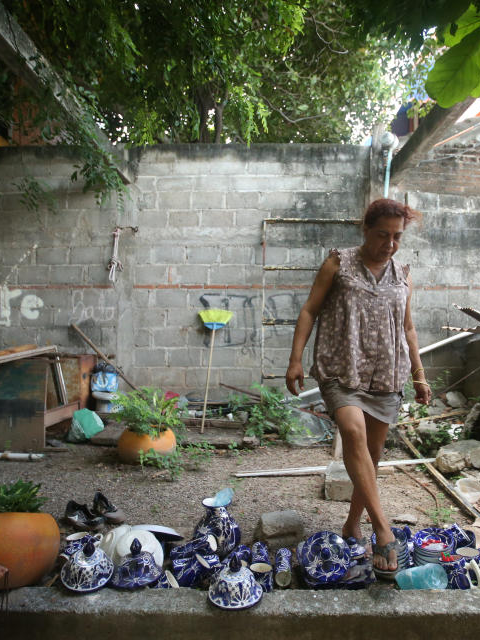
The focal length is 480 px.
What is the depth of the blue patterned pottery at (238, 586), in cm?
183.1
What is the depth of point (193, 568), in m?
2.078
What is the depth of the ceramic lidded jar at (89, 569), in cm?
191.1
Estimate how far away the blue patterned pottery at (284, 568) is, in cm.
212.3
